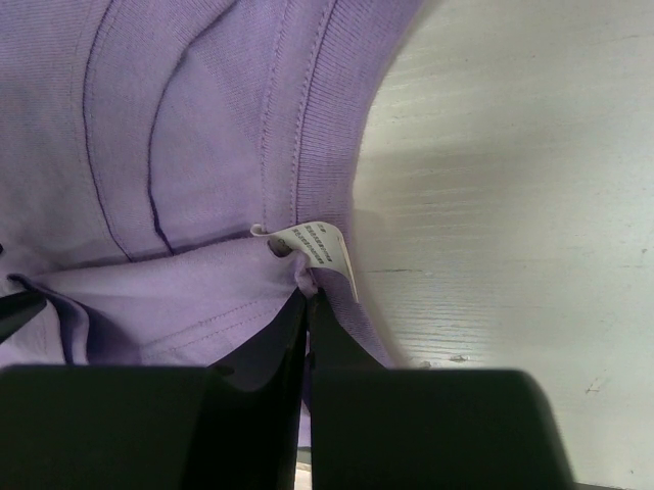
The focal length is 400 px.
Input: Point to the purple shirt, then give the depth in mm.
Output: (185, 123), 114 millimeters
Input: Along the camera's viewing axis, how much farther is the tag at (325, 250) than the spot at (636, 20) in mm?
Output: ~52 millimeters
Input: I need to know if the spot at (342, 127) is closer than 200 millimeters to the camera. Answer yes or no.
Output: Yes
